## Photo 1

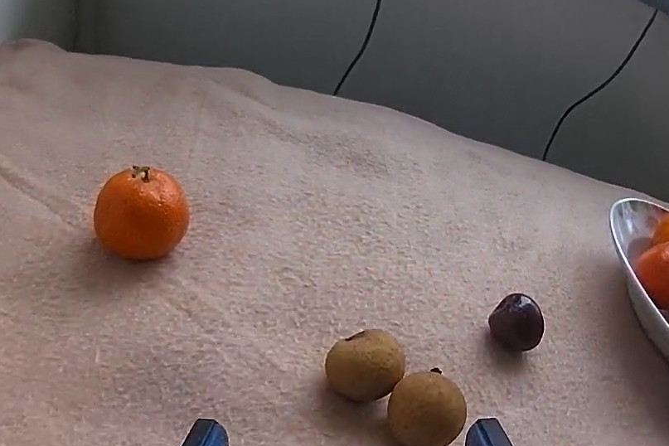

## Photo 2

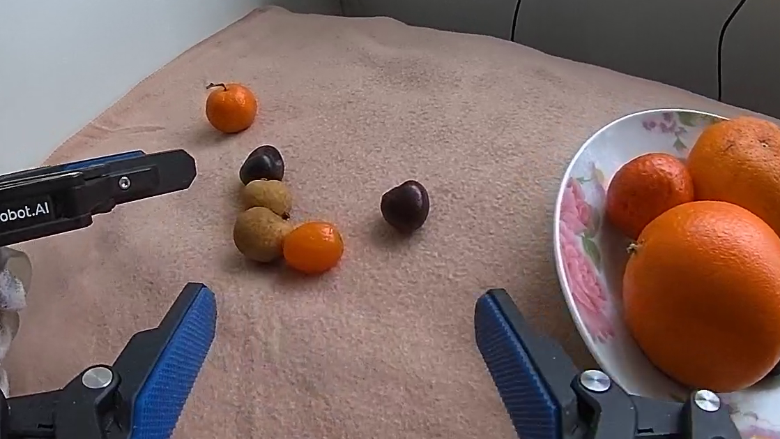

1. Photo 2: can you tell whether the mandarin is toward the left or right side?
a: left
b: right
b: right
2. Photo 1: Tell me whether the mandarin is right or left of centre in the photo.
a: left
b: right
a: left
